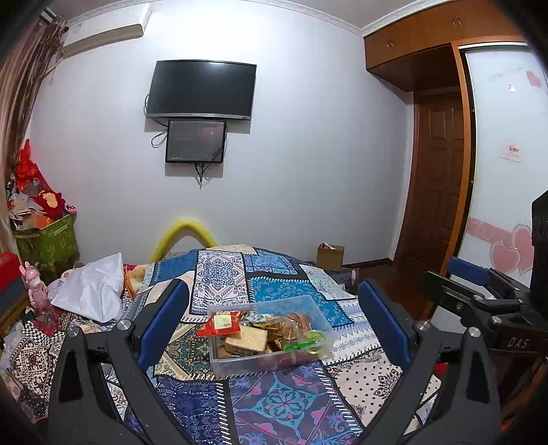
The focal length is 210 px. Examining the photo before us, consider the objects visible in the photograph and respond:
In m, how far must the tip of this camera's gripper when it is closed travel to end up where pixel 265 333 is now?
0.296

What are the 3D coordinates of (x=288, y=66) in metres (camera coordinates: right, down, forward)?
(0.110, -1.204, 1.312)

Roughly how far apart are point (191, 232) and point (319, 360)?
128.7 centimetres

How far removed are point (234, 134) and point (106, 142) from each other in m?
0.965

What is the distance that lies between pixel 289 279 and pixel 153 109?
130.9 cm

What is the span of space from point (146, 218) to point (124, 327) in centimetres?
151.7

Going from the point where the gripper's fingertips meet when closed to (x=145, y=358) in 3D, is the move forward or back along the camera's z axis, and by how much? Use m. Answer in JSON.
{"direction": "back", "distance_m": 0.069}

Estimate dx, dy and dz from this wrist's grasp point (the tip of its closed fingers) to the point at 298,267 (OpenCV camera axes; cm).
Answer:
(9.3, 14.4, 67.3)

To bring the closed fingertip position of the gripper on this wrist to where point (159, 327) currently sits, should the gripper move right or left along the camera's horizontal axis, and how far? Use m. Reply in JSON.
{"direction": "left", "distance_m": 0.054}

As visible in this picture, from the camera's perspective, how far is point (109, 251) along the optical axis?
126.5 centimetres

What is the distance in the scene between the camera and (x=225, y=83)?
3.832 ft

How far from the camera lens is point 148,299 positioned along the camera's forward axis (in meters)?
0.530

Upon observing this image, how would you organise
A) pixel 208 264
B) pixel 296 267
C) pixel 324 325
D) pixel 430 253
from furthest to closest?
1. pixel 430 253
2. pixel 296 267
3. pixel 208 264
4. pixel 324 325

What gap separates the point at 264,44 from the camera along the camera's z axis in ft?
3.953

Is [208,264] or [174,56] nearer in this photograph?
[208,264]

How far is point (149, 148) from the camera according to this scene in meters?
1.201

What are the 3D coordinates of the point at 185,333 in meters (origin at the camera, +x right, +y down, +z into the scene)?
(-0.220, 0.277, 0.432)

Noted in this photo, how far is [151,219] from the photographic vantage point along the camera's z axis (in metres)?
1.331

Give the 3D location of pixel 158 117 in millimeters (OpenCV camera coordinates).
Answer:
(-792, -708, 1160)

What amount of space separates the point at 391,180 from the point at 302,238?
1.146m

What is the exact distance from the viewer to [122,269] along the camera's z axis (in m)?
0.744

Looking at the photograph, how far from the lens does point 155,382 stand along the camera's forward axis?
0.270m

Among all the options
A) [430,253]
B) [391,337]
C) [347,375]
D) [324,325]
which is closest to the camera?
[391,337]

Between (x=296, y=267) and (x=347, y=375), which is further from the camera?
(x=296, y=267)

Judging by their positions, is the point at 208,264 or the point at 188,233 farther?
the point at 188,233

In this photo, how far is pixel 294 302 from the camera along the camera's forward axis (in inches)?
19.57

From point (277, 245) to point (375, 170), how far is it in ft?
3.839
